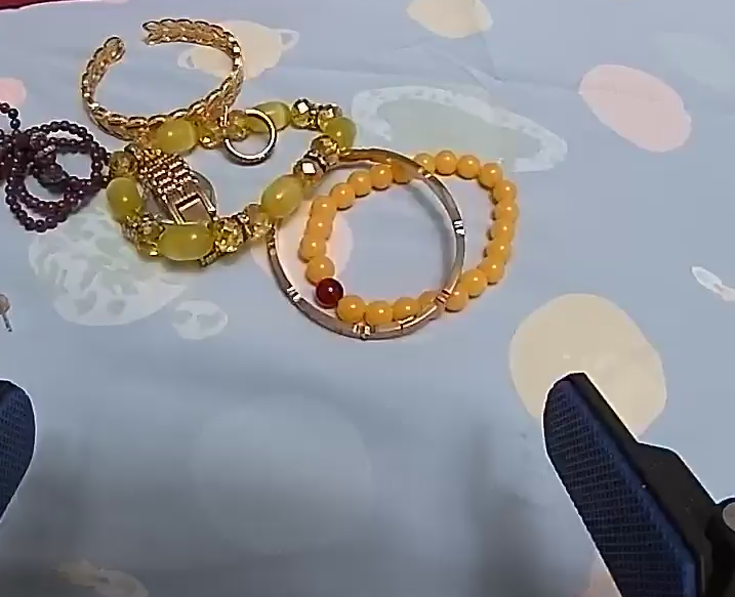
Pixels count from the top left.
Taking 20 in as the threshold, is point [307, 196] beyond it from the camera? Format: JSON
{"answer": false}
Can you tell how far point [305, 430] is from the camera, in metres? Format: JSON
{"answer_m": 0.154}
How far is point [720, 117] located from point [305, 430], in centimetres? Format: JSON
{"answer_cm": 20.4}
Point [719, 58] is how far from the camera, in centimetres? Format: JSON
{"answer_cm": 24.7}
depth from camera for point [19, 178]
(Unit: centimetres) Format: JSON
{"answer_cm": 18.1}
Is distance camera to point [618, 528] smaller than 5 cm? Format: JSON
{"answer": false}
